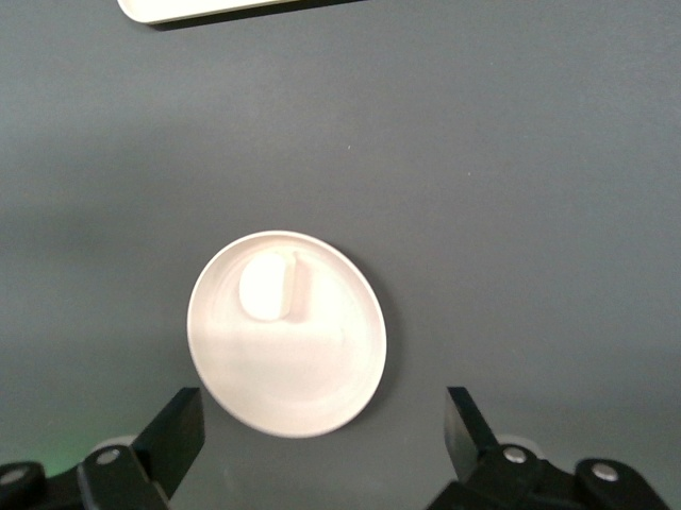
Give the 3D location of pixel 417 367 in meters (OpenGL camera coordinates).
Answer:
(0.070, -0.104, -0.387)

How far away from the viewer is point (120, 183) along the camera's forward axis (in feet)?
1.414

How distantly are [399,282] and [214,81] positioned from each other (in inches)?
10.30

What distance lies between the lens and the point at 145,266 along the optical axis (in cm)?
43.7

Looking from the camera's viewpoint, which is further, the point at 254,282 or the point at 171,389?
the point at 171,389

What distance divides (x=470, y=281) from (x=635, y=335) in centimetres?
14.2

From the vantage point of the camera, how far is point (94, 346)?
0.464 m

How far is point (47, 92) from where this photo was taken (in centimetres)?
43.5

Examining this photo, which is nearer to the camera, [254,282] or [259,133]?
[254,282]

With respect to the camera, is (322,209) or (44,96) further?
(44,96)

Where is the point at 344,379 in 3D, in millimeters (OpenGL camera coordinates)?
(1, -115, -384)

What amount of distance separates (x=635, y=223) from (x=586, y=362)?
4.89 inches

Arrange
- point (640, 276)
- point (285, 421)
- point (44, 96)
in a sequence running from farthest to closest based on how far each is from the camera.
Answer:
point (44, 96) > point (285, 421) > point (640, 276)

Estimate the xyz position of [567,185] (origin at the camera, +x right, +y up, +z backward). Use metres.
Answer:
(0.187, 0.059, -0.340)

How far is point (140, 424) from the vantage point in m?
0.464

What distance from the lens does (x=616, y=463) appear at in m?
0.099

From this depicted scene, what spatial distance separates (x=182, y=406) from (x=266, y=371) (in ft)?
0.927

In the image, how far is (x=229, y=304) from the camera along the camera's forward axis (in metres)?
0.405

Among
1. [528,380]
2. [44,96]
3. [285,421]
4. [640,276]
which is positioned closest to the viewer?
[640,276]

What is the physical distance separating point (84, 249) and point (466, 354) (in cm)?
41.7

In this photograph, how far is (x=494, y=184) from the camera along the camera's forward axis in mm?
353

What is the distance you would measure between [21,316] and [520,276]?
0.550 meters

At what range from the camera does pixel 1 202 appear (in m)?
0.466
